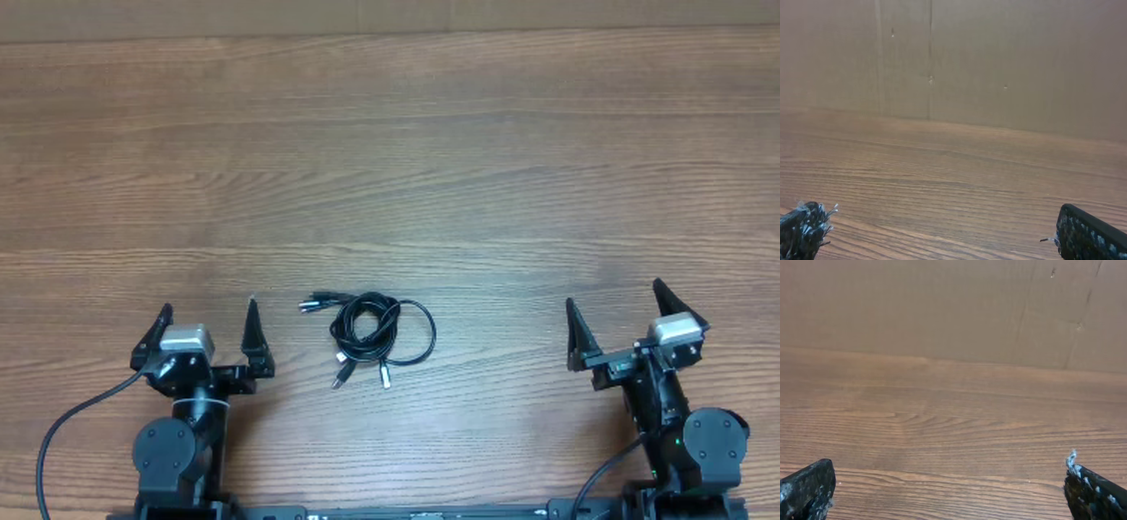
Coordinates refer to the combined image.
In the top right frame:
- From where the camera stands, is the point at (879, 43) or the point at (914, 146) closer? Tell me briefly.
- the point at (914, 146)
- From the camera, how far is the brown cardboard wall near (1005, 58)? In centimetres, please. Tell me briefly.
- About 56.4 centimetres.
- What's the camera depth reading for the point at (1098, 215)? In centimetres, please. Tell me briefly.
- Estimated at 35.8 centimetres.
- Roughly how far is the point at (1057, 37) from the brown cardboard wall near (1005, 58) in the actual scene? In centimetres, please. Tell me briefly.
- Close to 11.9 centimetres.
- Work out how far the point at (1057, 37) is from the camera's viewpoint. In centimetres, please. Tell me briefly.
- Somewhere near 52.8 centimetres.
